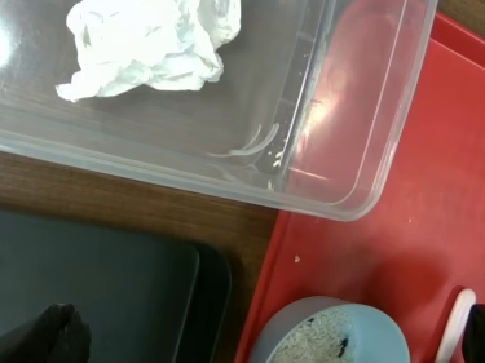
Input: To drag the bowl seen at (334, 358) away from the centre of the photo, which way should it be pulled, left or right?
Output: right
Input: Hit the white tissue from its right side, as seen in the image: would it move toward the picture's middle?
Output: no
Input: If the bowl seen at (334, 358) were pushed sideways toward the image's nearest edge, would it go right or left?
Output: right
